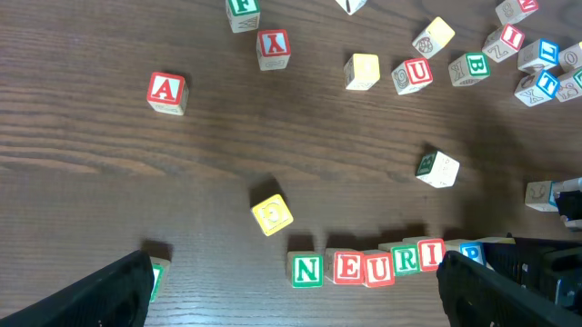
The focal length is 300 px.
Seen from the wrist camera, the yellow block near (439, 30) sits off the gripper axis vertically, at 0.06 meters up.
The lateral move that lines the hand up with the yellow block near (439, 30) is 0.17 meters right.
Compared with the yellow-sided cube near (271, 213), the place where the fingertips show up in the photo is lower.
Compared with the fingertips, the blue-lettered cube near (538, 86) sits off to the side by 0.31 meters right.
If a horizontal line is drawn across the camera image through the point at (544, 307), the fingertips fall above it.
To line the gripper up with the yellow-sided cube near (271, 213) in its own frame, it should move 0.02 meters left and 0.09 meters down.
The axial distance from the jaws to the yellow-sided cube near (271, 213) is 0.16 meters.
